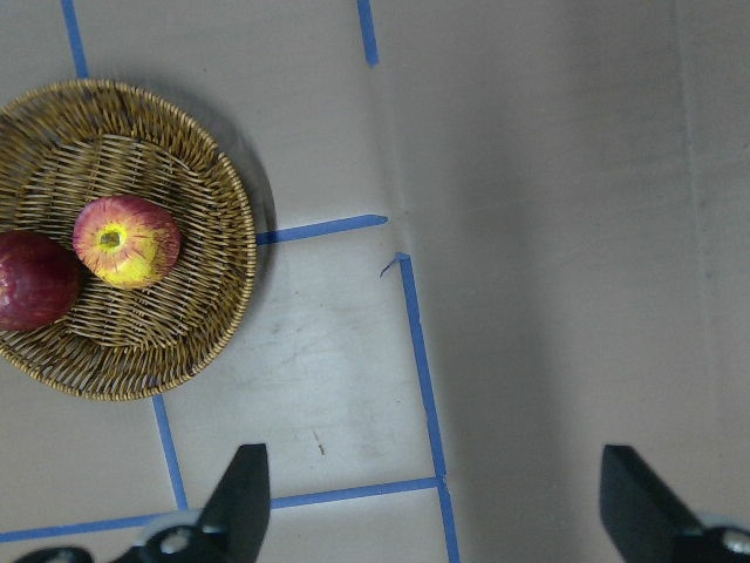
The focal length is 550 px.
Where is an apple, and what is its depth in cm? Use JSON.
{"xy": [125, 237], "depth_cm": 40.7}
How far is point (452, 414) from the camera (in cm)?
47.8
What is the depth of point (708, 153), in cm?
43.1
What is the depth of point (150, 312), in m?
0.47
